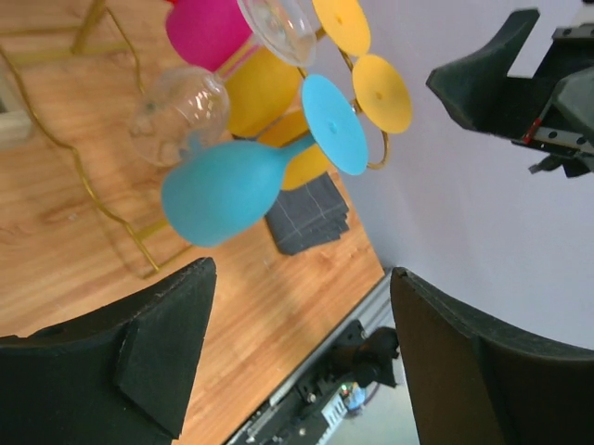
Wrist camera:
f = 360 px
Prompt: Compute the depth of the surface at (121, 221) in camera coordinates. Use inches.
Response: 17.1 inches

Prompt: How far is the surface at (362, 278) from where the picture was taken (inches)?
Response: 30.8 inches

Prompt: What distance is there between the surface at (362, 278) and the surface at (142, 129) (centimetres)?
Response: 57.8 centimetres

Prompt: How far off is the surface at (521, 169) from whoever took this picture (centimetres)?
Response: 63.6 centimetres

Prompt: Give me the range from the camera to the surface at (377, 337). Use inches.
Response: 22.7 inches

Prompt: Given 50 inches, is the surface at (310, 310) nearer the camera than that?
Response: yes

